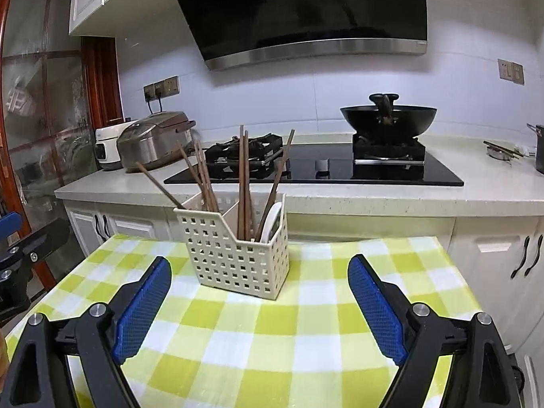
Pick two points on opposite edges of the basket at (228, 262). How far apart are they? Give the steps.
True span ≈ 15.6 cm
Opposite edges: (186, 245), (287, 245)
Span in the image = 287 − 186 = 101 px
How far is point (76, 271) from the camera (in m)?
0.447
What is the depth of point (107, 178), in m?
0.928
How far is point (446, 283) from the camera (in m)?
0.300
